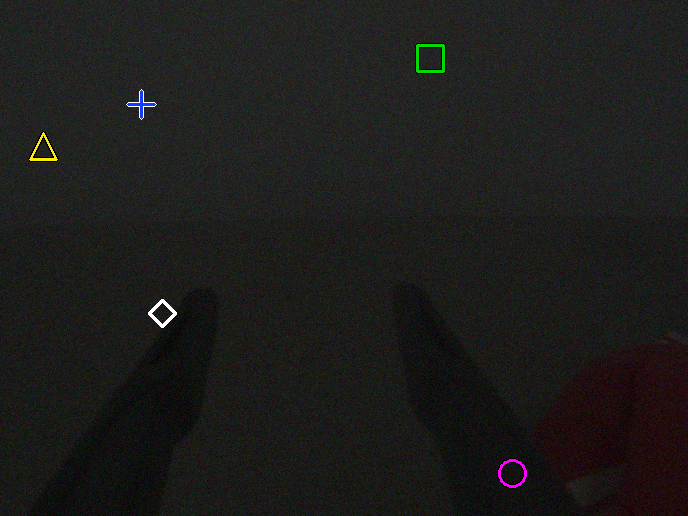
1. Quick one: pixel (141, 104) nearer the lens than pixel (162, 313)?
No
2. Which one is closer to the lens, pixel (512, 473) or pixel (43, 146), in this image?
pixel (512, 473)
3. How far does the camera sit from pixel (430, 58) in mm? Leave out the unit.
548
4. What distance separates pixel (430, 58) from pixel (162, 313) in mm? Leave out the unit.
440
